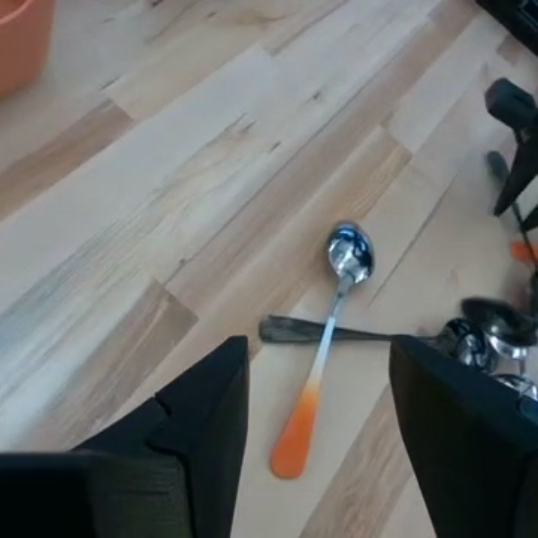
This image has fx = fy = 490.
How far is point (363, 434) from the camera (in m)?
0.329
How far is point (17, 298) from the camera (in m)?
0.283
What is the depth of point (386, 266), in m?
0.390
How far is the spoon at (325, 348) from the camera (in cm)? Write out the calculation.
Physical span ≈ 19.2 cm
Edges: (292, 477), (358, 225)
Span in pixels = √((358 − 292)² + (477 − 225)²) = 260 px
Distance from the camera = focal length × physical span ÷ span in pixels = 490 × 19.2 ÷ 260 = 36.2 cm
